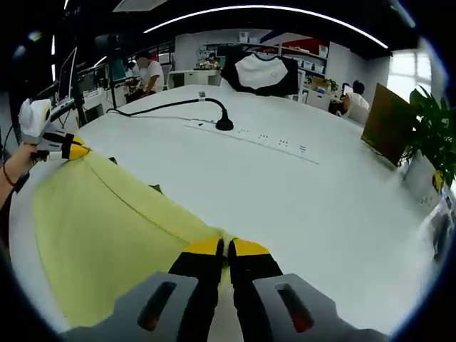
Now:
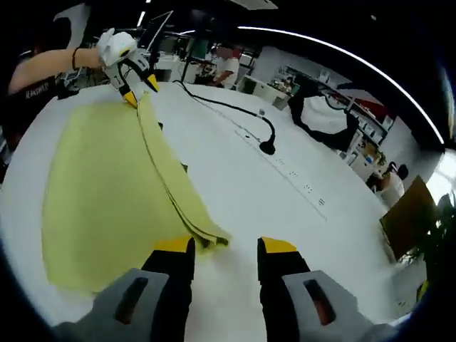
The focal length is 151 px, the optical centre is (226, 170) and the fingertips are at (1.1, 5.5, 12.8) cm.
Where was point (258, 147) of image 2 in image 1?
[215, 128]
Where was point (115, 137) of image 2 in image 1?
[77, 197]
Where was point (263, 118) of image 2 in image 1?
[207, 99]
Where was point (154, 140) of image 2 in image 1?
[112, 177]
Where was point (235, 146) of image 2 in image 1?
[193, 139]
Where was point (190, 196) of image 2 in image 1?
[171, 211]
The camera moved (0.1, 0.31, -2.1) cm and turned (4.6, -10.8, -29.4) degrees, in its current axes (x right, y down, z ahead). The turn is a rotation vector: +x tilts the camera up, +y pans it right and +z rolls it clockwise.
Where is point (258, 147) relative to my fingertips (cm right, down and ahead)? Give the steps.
In image 1: (215, 128)
Lens distortion: small
Without the rotation = (215, 128) rotated by (-4.6, 10.8, 29.4) degrees = (261, 147)
Parallax in x = 261 - 258 = 3 px, too small to triangulate
Depth by eye ~ 33.4 cm
Right of the camera ~ 7.3 cm
Down from the camera ~ -5.3 cm
From the fingertips = (right, down, depth) - fingertips = (7.3, -5.3, 33.4) - (1.1, 5.5, 12.8) = (6.2, -10.8, 20.6) cm
Between the fingers? no
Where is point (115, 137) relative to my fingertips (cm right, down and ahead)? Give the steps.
In image 1: (77, 197)
Lens distortion: too large to triangulate
Depth by eye ~ 19.2 cm
Right of the camera ~ -18.2 cm
Down from the camera ~ -5.3 cm
From the fingertips = (right, down, depth) - fingertips = (-18.2, -5.3, 19.2) - (1.1, 5.5, 12.8) = (-19.3, -10.8, 6.4) cm
Between the fingers? no
